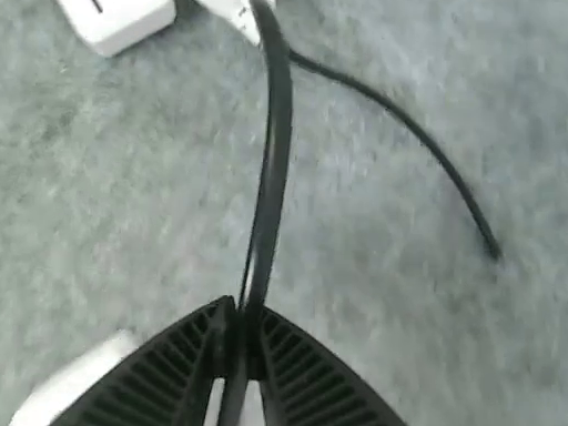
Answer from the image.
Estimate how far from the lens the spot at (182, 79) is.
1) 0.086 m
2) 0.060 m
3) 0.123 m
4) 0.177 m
4

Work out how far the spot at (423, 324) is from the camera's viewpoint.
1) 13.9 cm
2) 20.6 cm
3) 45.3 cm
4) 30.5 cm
2

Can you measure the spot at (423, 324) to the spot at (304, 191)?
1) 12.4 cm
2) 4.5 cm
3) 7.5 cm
3

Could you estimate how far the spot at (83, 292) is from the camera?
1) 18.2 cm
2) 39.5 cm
1

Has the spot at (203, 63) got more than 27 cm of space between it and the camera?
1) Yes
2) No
2

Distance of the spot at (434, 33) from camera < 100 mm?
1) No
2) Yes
1

